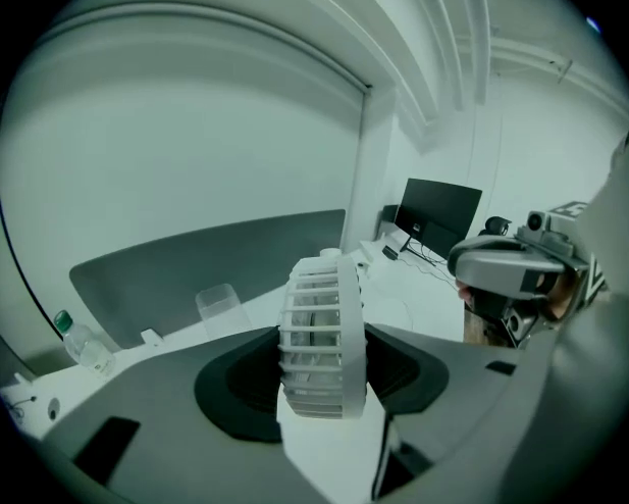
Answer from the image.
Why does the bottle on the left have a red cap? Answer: Its cap is green, not red.
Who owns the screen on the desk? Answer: I can't tell from the photo who owns the screen.
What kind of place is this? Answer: It looks like an indoor workspace with a white desk and pale walls.
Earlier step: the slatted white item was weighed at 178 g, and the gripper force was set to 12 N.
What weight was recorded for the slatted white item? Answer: The recorded weight was 178 g.
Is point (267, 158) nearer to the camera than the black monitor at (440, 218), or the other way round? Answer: Point (267, 158)
